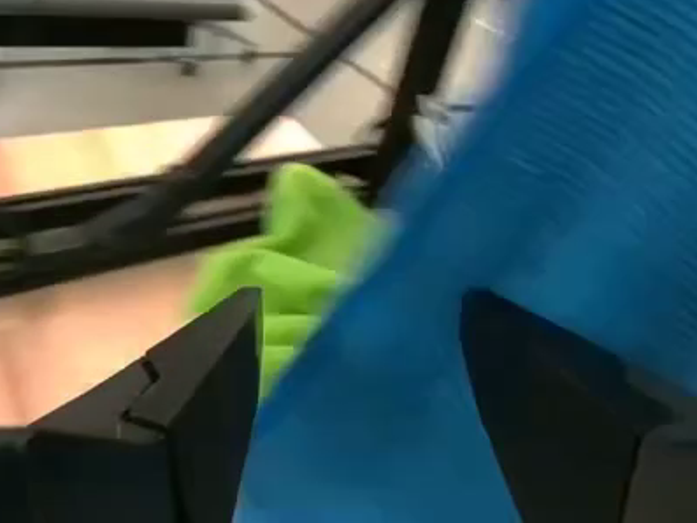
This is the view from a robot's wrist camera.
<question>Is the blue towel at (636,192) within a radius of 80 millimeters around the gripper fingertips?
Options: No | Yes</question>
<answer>Yes</answer>
